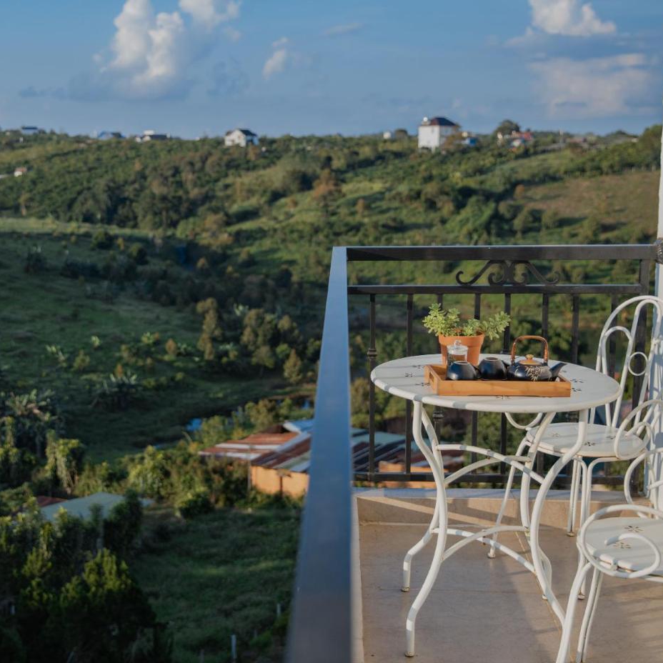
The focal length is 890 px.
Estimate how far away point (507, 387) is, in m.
1.95
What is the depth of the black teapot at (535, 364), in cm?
199.9
